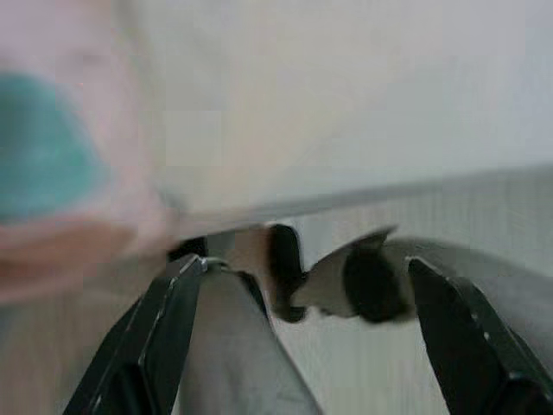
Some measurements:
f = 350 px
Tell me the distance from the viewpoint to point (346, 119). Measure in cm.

about 28.5 cm

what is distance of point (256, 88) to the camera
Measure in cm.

about 25.8 cm

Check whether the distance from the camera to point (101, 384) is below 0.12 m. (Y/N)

Y

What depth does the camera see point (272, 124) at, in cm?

about 26.4 cm

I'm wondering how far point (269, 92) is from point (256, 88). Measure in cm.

about 1.0 cm

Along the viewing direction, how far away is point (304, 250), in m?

about 0.724 m

